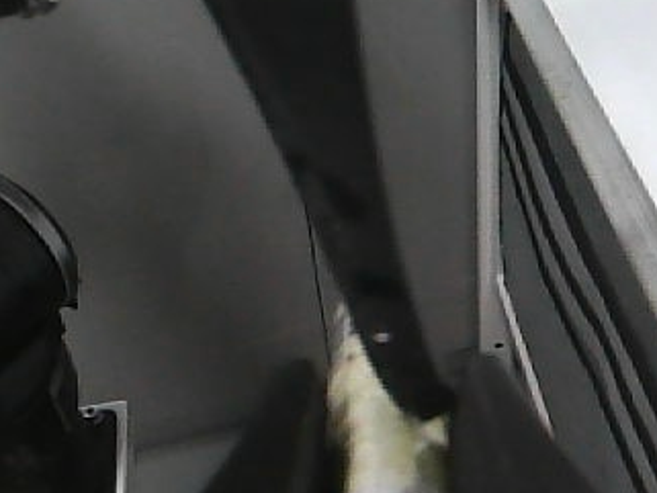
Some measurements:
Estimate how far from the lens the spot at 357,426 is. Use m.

0.098 m.

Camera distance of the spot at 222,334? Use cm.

109.0 cm.

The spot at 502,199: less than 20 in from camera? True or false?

False.

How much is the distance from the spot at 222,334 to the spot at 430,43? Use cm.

39.9 cm.

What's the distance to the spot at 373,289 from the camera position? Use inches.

3.7 in.

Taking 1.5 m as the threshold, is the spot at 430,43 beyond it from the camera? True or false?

False.

